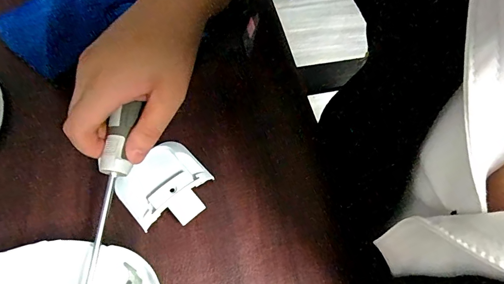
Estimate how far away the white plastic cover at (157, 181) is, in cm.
32.3
